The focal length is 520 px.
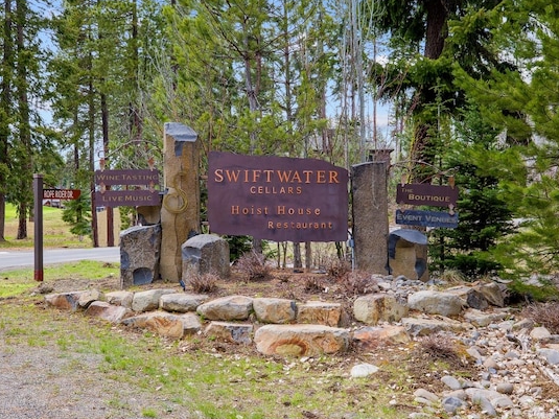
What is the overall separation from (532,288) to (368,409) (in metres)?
3.28

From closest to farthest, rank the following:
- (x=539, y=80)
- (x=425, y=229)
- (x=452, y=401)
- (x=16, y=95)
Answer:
(x=452, y=401) → (x=539, y=80) → (x=425, y=229) → (x=16, y=95)

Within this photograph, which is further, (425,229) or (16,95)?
(16,95)

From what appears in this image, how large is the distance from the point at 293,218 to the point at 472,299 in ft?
8.60

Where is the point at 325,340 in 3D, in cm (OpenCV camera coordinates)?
(46, 130, 517)

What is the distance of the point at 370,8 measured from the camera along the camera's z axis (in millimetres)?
8546

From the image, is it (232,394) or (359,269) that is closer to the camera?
(232,394)

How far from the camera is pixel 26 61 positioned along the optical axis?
20436mm

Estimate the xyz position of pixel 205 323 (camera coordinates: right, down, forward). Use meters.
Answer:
(-0.84, 1.30, 5.92)

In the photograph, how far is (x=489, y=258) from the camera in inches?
251

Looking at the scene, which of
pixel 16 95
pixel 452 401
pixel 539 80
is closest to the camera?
pixel 452 401

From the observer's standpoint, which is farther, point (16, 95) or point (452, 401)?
point (16, 95)

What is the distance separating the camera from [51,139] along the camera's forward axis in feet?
73.1

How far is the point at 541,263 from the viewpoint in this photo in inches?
241

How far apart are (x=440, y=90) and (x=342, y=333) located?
6733 mm

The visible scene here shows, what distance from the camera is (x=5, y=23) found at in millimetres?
20504

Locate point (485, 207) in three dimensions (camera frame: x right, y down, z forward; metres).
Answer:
(3.24, -0.03, 8.19)

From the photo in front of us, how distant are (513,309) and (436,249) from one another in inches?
99.2

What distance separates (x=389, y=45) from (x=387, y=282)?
6933mm

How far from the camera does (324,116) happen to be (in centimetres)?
998

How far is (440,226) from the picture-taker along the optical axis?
7.44m

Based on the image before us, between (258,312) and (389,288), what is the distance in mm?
1717

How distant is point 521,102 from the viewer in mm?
6102
